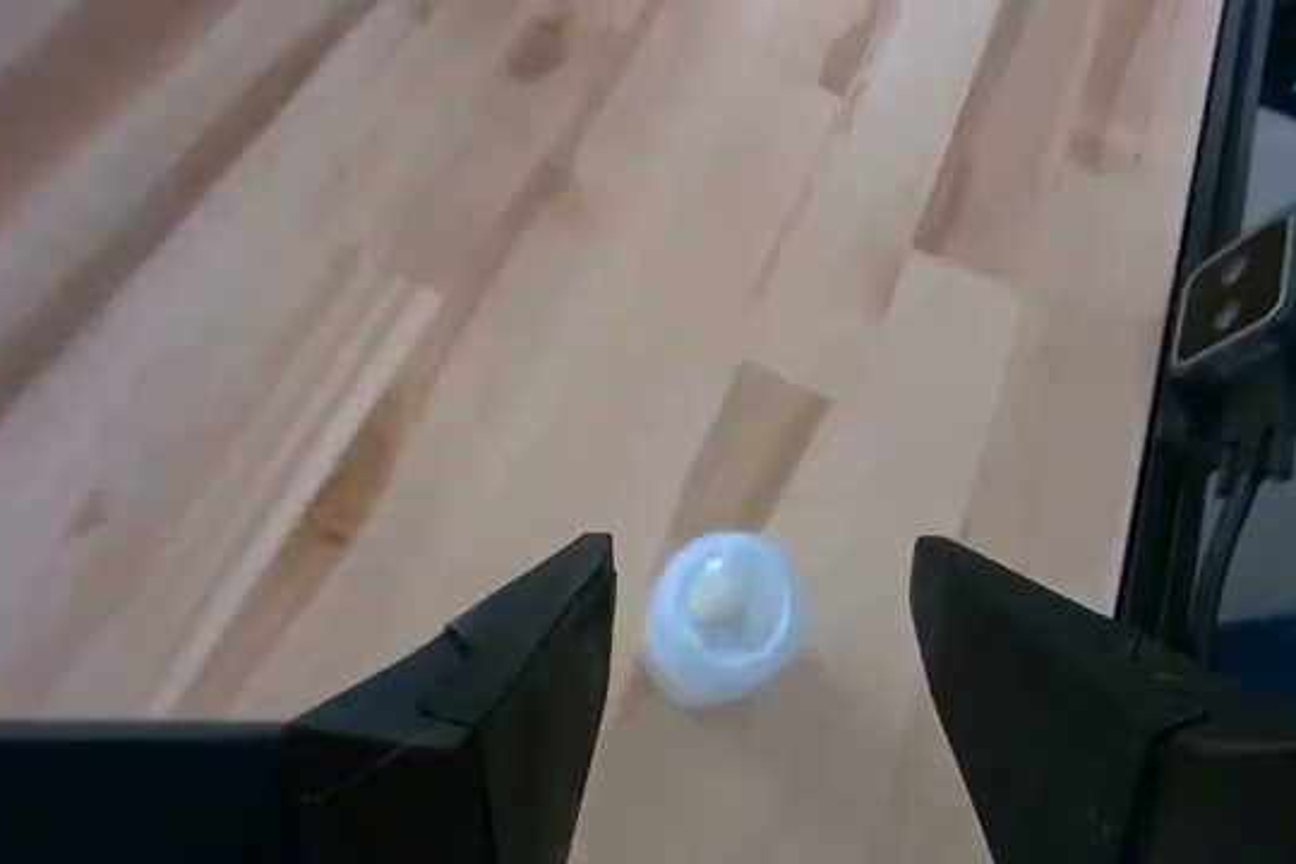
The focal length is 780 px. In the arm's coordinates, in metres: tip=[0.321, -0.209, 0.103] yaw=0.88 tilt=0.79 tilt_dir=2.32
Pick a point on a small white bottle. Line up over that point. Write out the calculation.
Small white bottle: at (721, 615)
Going straight down, the gripper lands at: (725, 641)
Error right in the picture ≈ -0.002 m
Error up in the picture ≈ 0.005 m
Picture right, in the arm's axes = (cos(yaw), sin(yaw)) = (cos(0.88), sin(0.88)) = (0.637, 0.771)
Picture up, in the arm's axes = (-sin(yaw), cos(yaw)) = (-0.771, 0.637)
Move = error right * picture right + error up * picture up = -0.002 * (0.637, 0.771) + 0.005 * (-0.771, 0.637) = (-0.005, 0.002) m
Goal = tip + move = (0.321, -0.209) + (-0.005, 0.002) = (0.316, -0.207) m
Length of the move = sqrt((-0.005)^2 + 0.002^2) = 0.005 m
Lined up before moving (within 0.02 m)? 0.005 < 0.02, so yes
